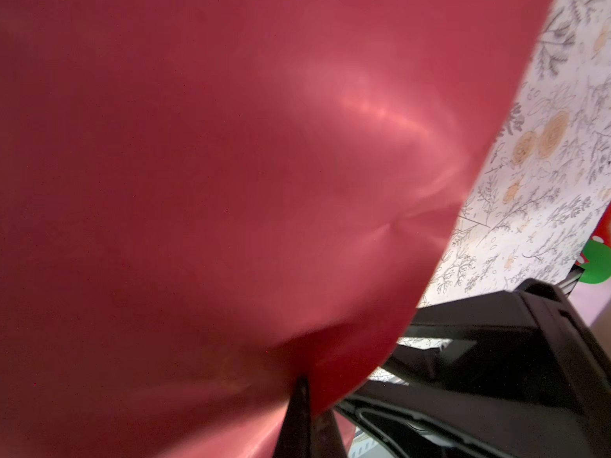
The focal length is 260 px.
Comparing pixel column 403, row 434 with the floral table cover at pixel column 554, row 157, the object at greater depth is the floral table cover at pixel column 554, row 157.
Comparing pixel column 547, row 157 with pixel column 559, row 398, the object at greater depth is pixel column 547, row 157.
Comparing pixel column 597, row 60 with pixel column 604, row 439, the object at greater depth is pixel column 597, row 60.
Comparing pixel column 533, row 118 with pixel column 531, row 444, the object at greater depth is pixel column 533, row 118.
From the floral table cover at pixel column 554, row 157 to pixel column 547, row 157 it is 1.5 cm.
The Euclidean distance from pixel column 403, row 434 to pixel column 533, row 118 measures 24.3 cm.
